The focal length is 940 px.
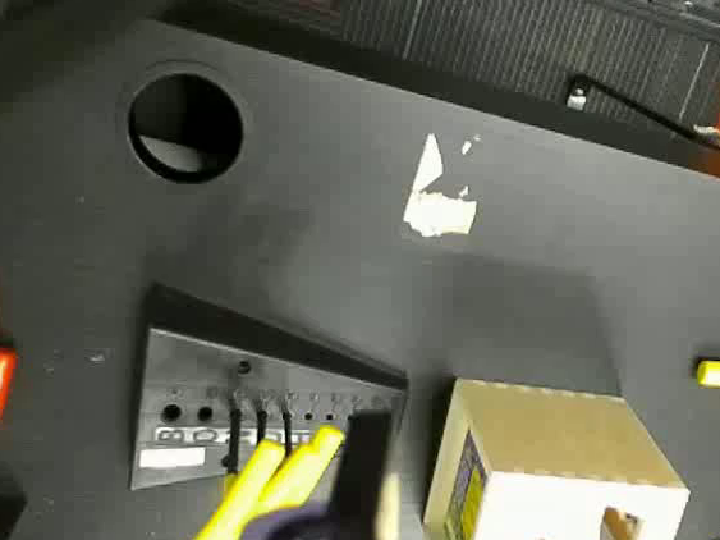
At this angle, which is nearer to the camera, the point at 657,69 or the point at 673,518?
the point at 673,518

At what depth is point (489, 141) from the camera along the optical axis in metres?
0.662

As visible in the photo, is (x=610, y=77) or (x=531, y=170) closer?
(x=531, y=170)

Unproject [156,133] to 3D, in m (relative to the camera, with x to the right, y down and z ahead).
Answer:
(-0.134, -0.090, 0.657)

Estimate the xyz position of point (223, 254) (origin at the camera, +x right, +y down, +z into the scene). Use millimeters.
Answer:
(-94, -10, 676)

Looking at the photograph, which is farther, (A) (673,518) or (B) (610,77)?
(B) (610,77)

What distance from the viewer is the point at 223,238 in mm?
673

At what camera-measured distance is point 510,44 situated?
1380 millimetres

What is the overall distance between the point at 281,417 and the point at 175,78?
24.5cm

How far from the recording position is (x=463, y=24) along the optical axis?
1365 mm

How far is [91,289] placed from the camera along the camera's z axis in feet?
2.224

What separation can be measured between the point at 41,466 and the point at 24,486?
2.1cm

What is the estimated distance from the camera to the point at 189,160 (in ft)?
2.161

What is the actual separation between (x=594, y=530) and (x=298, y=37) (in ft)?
1.291

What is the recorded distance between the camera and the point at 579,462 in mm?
626

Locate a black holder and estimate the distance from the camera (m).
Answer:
(195, 388), 0.665 m

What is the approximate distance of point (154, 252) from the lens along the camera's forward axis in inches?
26.48

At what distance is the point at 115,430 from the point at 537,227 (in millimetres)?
347
